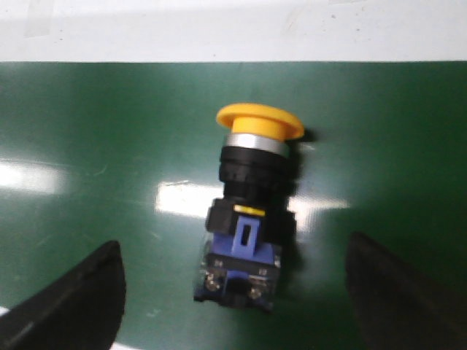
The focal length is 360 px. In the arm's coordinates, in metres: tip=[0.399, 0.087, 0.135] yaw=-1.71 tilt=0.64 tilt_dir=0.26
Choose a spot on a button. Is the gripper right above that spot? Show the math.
Button: at (252, 211)
Where the gripper would land: (255, 262)
Error right in the image ≈ -0.001 m
Error up in the image ≈ 0.019 m
Image right, in the arm's axes = (cos(yaw), sin(yaw)) = (cos(-1.71), sin(-1.71)) = (-0.139, -0.990)
Image up, in the arm's axes = (-sin(yaw), cos(yaw)) = (0.990, -0.139)
Move = error right × image right + error up × image up = -0.001 × (-0.139, -0.990) + 0.019 × (0.990, -0.139) = (0.019, -0.002) m
New position = tip + move = (0.399, 0.087) + (0.019, -0.002) = (0.418, 0.085) m
Distance to move = √(0.019² + (-0.002)²) = 0.019 m
Lined up (within 0.02 m)? 0.019 < 0.02, so yes
